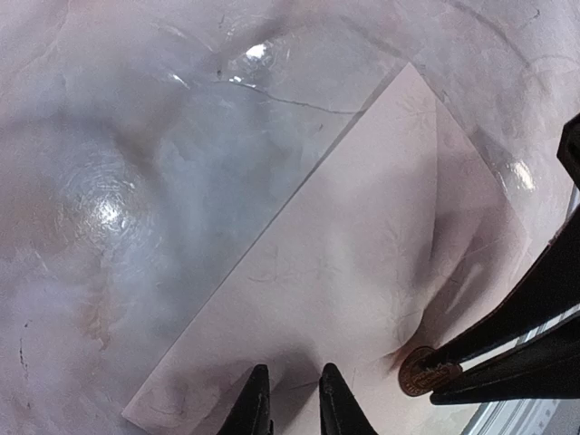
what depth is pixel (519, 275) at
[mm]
141
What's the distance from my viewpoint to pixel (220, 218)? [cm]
9.2
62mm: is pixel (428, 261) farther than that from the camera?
yes
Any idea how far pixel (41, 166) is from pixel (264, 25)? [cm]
8.5
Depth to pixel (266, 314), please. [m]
0.097
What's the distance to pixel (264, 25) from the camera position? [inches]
3.8
